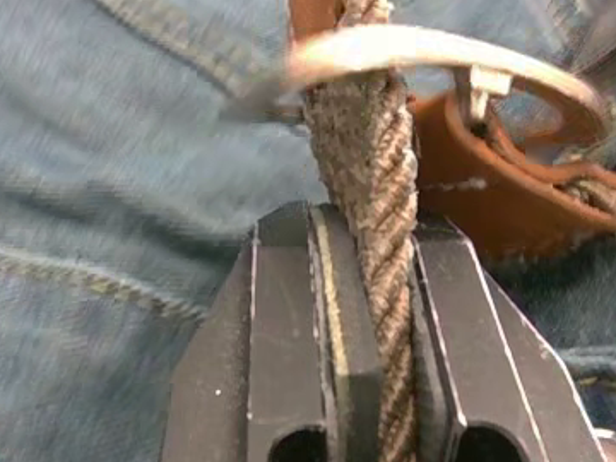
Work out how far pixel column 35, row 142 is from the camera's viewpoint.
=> 15.3 centimetres
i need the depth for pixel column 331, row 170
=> 7.9 centimetres
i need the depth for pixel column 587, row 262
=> 9.9 centimetres
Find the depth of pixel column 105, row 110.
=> 16.1 centimetres
